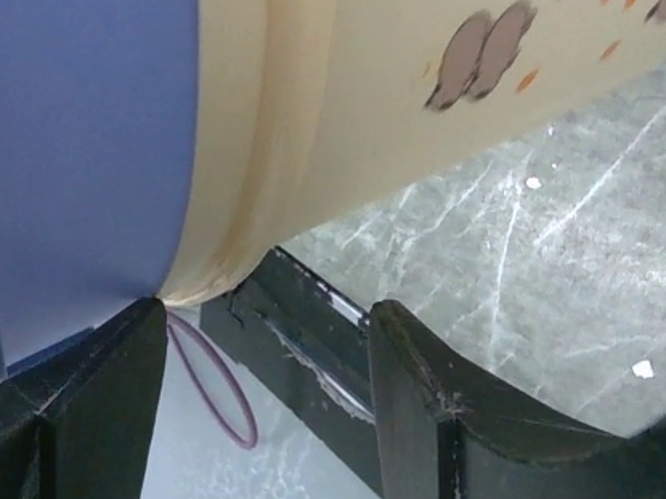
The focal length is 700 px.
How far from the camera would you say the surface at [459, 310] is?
Depth: 42.7 centimetres.
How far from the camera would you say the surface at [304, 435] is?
Depth: 55.9 centimetres.
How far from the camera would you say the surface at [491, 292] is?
Depth: 40.7 centimetres.
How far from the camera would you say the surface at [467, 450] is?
Depth: 7.1 centimetres.
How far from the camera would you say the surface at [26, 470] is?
Depth: 7.1 centimetres.
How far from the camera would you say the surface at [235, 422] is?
Depth: 63.6 centimetres.
